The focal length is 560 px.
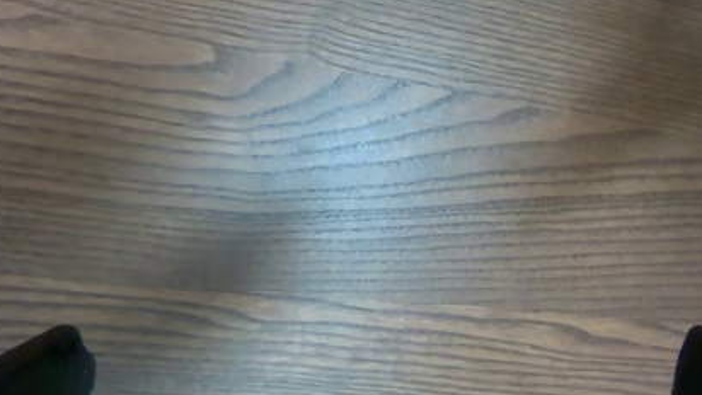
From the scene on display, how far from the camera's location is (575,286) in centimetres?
33.0

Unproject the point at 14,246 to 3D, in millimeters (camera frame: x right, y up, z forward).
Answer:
(-156, -22, 258)

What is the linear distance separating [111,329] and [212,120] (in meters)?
0.112

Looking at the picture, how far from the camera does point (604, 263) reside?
1.098ft

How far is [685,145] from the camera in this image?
0.347 m

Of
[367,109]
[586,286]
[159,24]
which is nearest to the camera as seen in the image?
[159,24]

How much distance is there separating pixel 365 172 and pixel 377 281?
59 mm

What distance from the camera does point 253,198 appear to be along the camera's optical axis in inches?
11.15

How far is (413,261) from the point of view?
30.5cm

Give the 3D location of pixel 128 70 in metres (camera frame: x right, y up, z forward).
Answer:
(-0.108, 0.062, 0.267)

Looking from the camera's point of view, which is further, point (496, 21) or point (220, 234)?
point (496, 21)

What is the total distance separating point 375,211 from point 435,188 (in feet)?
0.120

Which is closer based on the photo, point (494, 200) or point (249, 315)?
point (249, 315)

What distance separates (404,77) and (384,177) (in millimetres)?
56

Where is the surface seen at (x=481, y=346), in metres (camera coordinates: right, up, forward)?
(0.074, -0.084, 0.317)

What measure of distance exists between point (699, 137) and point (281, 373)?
29.7 cm

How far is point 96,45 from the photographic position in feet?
0.863

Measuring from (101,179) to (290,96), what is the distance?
0.100m

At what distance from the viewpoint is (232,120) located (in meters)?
0.279

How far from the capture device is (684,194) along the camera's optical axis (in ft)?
1.141

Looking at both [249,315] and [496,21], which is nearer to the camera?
[249,315]

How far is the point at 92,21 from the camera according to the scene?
0.262 meters

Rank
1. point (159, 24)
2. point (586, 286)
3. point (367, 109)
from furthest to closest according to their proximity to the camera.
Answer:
point (586, 286)
point (367, 109)
point (159, 24)
